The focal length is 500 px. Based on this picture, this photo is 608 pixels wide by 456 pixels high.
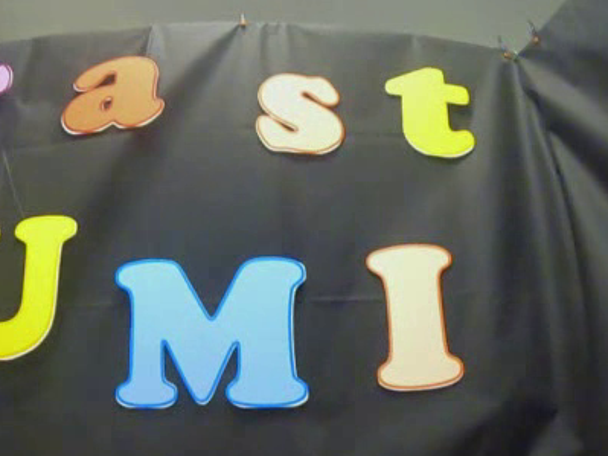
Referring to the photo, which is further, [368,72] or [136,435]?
[368,72]

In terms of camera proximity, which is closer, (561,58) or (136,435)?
(136,435)

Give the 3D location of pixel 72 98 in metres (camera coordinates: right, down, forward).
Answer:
(-0.507, -0.360, 0.995)

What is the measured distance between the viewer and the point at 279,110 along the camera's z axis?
1.023 meters

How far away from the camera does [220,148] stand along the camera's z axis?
973 millimetres

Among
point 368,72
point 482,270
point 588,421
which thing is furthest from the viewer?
point 368,72

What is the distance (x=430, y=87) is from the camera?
1.093 m

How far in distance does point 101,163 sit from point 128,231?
184 millimetres

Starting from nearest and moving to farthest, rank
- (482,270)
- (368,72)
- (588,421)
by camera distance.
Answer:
(588,421) → (482,270) → (368,72)

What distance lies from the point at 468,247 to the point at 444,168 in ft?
0.653

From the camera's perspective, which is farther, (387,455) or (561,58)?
(561,58)

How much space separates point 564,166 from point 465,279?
1.214ft

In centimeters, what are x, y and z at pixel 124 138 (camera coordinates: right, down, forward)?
(-36.5, -22.7, 96.3)

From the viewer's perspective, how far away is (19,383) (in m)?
0.762

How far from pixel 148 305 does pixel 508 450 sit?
2.480ft

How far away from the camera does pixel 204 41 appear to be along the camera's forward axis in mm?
1091

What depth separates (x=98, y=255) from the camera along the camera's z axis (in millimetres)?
867

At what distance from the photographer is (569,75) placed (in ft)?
3.150

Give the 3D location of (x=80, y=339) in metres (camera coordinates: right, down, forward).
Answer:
(-0.411, 0.219, 0.807)

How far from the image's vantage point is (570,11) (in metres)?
0.897

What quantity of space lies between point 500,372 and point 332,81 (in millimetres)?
781

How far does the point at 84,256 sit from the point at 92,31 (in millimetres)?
693

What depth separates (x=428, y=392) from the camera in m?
0.832
